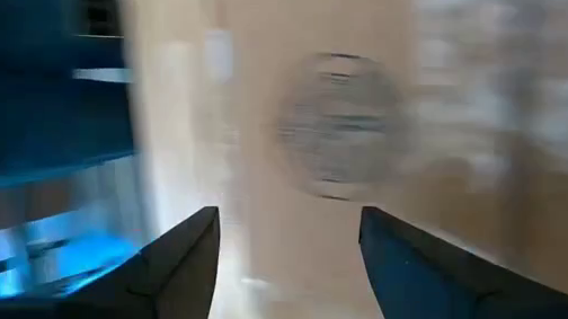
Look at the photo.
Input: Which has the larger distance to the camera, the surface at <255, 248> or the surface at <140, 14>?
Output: the surface at <140, 14>
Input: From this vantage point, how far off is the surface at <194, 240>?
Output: 78 mm
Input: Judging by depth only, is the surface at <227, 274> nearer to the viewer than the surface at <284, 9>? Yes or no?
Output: no
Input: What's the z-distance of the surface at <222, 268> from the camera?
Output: 330 mm
